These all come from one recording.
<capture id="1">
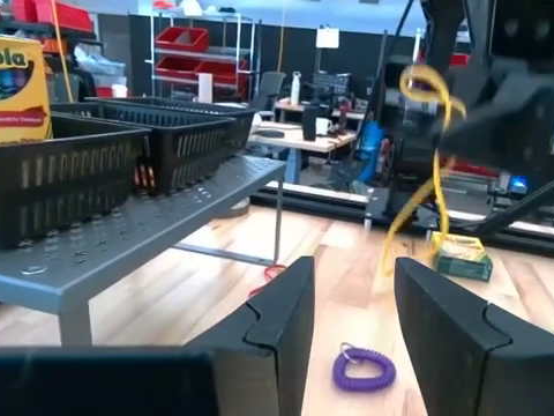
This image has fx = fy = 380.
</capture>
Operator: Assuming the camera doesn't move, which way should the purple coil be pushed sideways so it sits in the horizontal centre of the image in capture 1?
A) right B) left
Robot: B
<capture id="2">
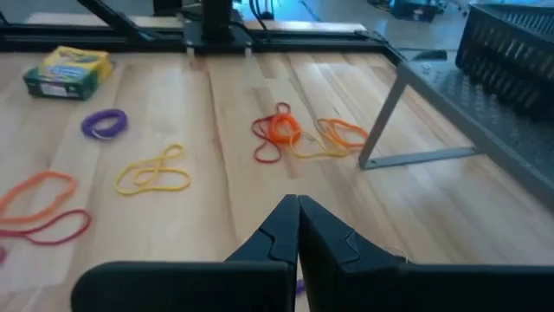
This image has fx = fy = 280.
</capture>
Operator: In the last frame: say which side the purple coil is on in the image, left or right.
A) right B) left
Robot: B
